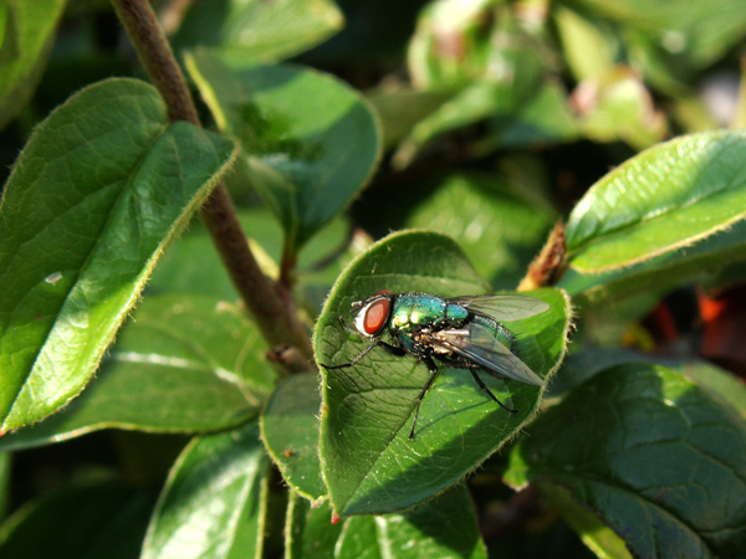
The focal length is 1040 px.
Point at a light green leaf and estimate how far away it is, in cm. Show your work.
Pixel: (399, 383)
Edges: (367, 512), (464, 259)
Apparent size = √((464 − 367)² + (512 − 259)²) = 271 px
True size ≈ 1.3 cm
Distance = focal length × true size ÷ apparent size = 1040 × 1.3 ÷ 271 = 5.0 cm
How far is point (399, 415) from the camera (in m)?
0.049
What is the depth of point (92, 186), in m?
0.049
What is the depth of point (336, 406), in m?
0.047
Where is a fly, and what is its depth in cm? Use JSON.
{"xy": [446, 334], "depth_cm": 5.7}
